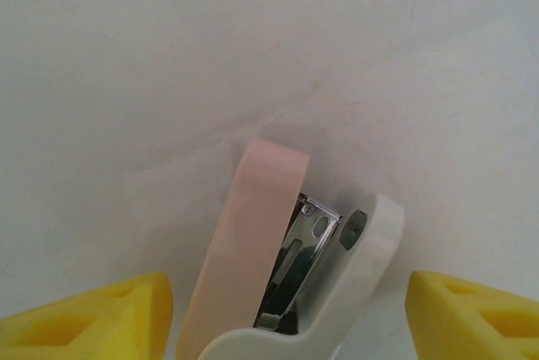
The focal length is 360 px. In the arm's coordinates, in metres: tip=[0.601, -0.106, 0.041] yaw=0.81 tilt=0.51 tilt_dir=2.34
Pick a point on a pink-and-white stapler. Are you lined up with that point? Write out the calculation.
Pink-and-white stapler: pixel (255, 239)
Going straight down, the gripper lands at: (289, 290)
Gap right in the image ≈ -0.007 m
Gap up in the image ≈ 0.015 m
Image right, in the arm's axes = (cos(yaw), sin(yaw)) = (cos(0.81), sin(0.81)) = (0.689, 0.724)
Image up, in the arm's axes = (-sin(yaw), cos(yaw)) = (-0.724, 0.689)
Move = gap right × image right + gap up × image up = -0.007 × (0.689, 0.724) + 0.015 × (-0.724, 0.689) = (-0.016, 0.005) m
Target = tip + move = (0.601, -0.106) + (-0.016, 0.005) = (0.585, -0.101) m
Distance to move = √((-0.016)² + 0.005²) = 0.017 m
Lined up (within 0.02 m)? 0.017 < 0.02, so yes
